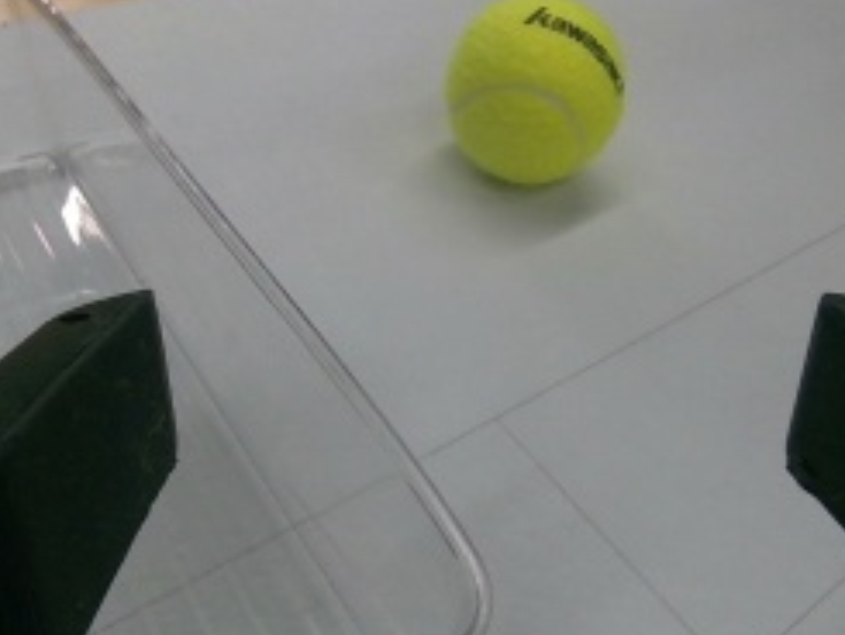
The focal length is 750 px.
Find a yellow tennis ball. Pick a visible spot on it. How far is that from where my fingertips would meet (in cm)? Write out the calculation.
Where the fingertips would meet: at (467, 364), depth ≈ 10.8 cm
Yellow tennis ball: at (532, 81), depth ≈ 24.8 cm
Ahead = object depth - fingertip depth = 24.8 - 10.8 = 14.0 cm
Right of the fingertips ≈ 2.8 cm
Down from the fingertips ≈ -10.0 cm
Distance = sqrt(ahead^2 + right^2 + down^2) = sqrt(14.0^2 + 2.8^2 + (-10.0)^2) = 17.4 cm
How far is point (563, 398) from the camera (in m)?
0.223
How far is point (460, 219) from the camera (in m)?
0.271
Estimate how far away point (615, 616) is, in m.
0.181
